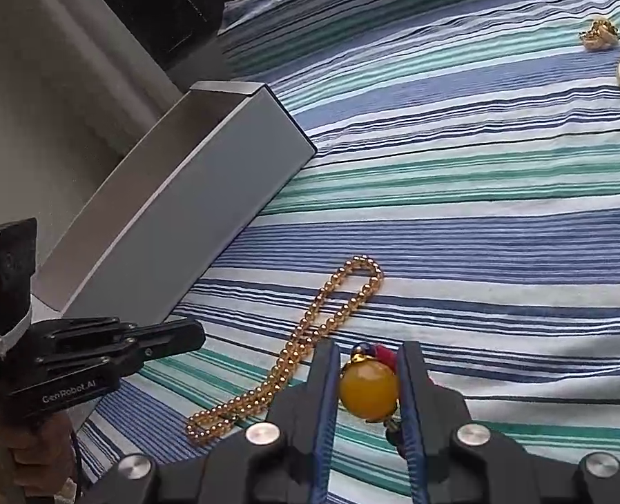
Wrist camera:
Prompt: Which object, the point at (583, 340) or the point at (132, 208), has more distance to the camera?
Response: point at (132, 208)

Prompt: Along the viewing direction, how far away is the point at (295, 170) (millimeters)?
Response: 455

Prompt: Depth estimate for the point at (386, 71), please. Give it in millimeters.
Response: 493

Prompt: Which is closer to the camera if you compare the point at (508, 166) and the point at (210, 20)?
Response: point at (508, 166)

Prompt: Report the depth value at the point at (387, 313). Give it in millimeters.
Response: 273

